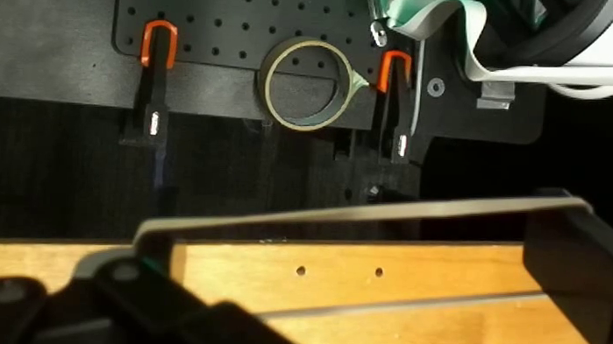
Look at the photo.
Is the surface at (352, 94) nearer to the point the photo was taken from than the surface at (209, 150)? (Y/N)
Y.
From the surface at (51, 128), how far is the tape roll located at (279, 98) (cm)? Digits only.
86.1
Distance of the tape roll located at (279, 98) from the lens (cm)? Digits only.
58.4
Tell me how far it is between the surface at (554, 233) and the surface at (124, 309). Answer in cm. Digits only.
10.1
What is the distance between the surface at (352, 94) and the surface at (209, 150), measured point to point (cm)? Digits only.
86.1
The surface at (200, 340) and the surface at (56, 343): distance (cm)? Digits only.
3.2
distance from camera to the surface at (554, 233) (cm)? Digits only.
15.6
Need to know if the surface at (51, 128) is further from the camera than the surface at (200, 340). (Y/N)
Y.
